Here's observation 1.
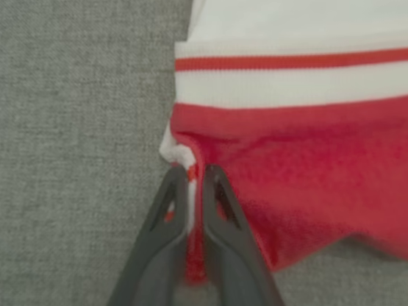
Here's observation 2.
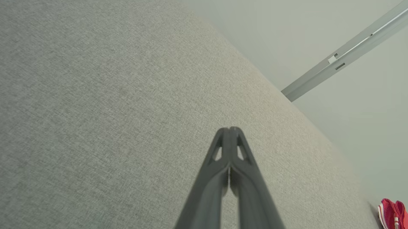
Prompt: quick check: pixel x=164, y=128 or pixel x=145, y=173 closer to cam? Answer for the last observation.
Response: Pixel x=145, y=173 is nearer the lens.

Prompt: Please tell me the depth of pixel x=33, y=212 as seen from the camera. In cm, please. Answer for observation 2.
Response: I'd say 13.7 cm.

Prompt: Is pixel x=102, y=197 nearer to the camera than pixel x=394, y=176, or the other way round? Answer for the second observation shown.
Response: pixel x=102, y=197

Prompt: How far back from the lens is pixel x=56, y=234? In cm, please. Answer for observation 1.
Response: That's 9.7 cm.

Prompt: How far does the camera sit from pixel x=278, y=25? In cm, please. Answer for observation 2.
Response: I'd estimate 69.0 cm.

